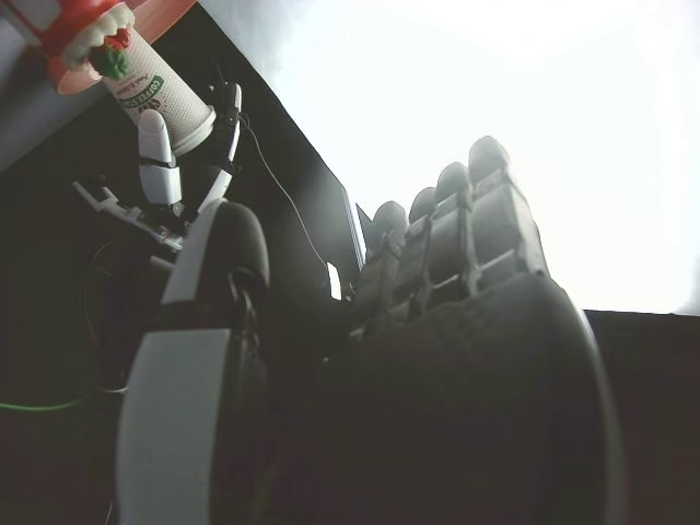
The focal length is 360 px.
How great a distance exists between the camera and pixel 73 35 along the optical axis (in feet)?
0.68

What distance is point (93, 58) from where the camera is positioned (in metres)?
0.22

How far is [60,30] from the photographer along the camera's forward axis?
20.1cm

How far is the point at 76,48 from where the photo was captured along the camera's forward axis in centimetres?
21.0
